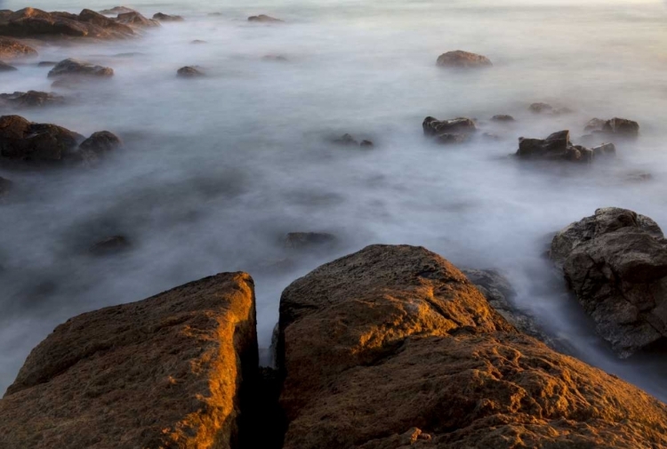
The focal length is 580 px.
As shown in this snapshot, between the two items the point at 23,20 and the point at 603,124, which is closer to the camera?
the point at 603,124

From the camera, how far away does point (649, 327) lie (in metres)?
4.80

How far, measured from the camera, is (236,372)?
2.91 m

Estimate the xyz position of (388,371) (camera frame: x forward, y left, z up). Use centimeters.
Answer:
(282, -27, -71)

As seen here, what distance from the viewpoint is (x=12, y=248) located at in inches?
288

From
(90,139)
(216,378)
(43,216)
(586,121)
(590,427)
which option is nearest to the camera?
(590,427)

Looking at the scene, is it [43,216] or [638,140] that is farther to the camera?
[638,140]

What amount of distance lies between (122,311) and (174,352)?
3.19 feet

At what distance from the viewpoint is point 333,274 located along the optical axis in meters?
4.06

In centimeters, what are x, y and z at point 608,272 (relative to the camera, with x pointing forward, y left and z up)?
(502, -238, -41)

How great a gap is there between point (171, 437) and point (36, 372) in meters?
1.34

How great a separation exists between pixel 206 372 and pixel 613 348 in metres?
3.76

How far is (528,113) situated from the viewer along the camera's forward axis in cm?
1203

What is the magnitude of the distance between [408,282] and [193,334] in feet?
4.64

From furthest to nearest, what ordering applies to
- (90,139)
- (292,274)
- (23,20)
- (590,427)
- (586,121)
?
(23,20) → (586,121) → (90,139) → (292,274) → (590,427)

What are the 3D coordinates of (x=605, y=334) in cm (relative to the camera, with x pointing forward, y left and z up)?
(504, -236, -96)

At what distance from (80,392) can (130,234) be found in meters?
5.11

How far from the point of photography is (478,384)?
2.42 metres

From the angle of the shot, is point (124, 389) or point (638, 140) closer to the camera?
point (124, 389)

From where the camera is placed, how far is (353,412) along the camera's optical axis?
2.52m

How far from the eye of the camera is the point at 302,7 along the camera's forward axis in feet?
91.0

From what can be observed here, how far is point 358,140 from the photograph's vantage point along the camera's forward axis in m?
11.0

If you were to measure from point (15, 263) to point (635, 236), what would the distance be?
6745 mm
